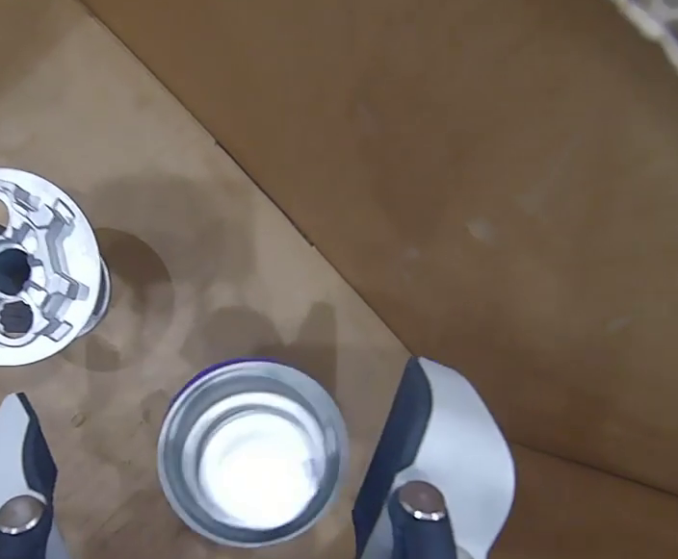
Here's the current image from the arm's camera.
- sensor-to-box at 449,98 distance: 4 inches
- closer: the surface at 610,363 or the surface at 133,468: The surface at 610,363
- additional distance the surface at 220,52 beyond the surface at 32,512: 3 inches
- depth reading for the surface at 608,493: 6 inches
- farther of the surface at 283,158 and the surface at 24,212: The surface at 283,158
